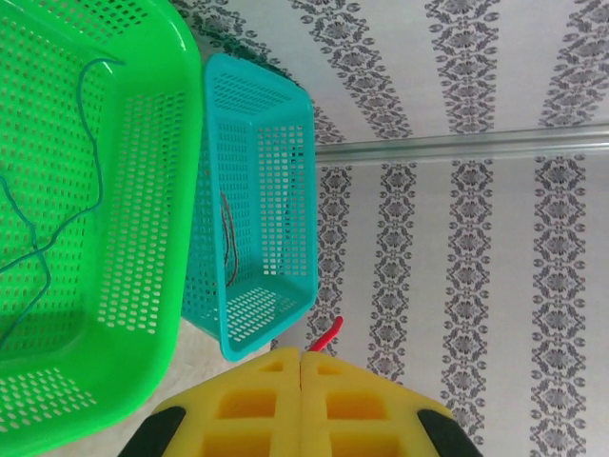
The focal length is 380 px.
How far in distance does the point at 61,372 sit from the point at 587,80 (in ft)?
2.265

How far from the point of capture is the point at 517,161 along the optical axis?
2.150 feet

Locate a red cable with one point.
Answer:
(331, 334)

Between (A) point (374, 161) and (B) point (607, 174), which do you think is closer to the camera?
(B) point (607, 174)

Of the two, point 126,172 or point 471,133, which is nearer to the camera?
point 126,172

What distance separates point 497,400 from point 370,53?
1.879 ft

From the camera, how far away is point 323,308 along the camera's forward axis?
77.2 centimetres

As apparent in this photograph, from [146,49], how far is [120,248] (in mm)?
200

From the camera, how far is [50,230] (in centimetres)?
34.5

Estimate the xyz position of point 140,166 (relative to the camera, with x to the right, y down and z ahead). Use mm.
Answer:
(-162, -67, 382)

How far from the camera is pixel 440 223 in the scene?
0.697 metres

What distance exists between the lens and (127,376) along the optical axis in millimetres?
336

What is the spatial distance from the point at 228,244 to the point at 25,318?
0.948 feet

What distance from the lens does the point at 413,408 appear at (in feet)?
0.209

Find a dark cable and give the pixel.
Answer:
(38, 250)

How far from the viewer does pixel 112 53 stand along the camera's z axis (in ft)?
1.227

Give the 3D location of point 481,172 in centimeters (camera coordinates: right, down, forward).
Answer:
(33.5, -10.7, 67.8)

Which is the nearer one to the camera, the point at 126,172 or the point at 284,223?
the point at 126,172

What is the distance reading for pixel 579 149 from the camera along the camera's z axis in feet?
1.993
